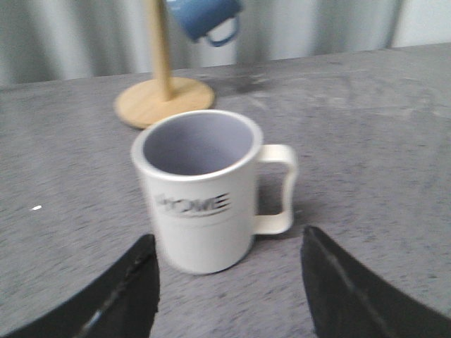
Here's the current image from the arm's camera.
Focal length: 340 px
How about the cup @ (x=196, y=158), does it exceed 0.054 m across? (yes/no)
Yes
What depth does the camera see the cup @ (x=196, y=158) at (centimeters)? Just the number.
26.7
